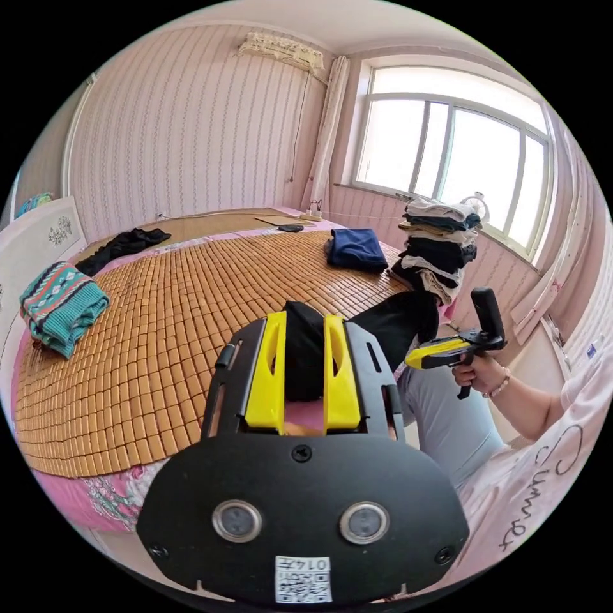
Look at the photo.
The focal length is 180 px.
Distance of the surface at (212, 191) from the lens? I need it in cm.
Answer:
164.9 centimeters
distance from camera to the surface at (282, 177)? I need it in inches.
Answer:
81.0 inches
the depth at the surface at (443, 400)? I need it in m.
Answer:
0.367 meters
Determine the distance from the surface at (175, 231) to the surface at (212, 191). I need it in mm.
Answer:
958 millimeters
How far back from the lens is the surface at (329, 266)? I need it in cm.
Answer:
81.7 centimeters
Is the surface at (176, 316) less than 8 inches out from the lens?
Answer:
no
